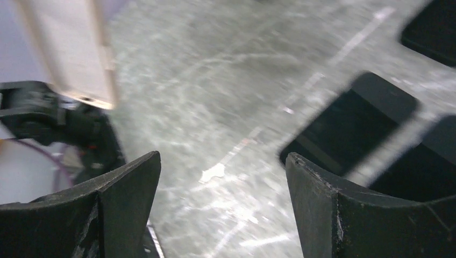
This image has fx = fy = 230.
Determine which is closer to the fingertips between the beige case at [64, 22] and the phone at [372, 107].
the beige case
